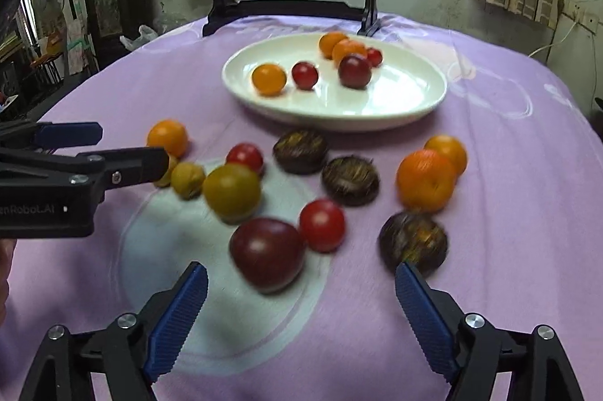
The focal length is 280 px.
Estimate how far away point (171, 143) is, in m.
0.22
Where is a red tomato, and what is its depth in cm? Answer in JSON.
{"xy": [322, 222], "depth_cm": 16.1}
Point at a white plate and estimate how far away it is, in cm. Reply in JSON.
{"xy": [407, 86], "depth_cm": 30.3}
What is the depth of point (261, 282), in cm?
13.4
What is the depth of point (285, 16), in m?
0.54
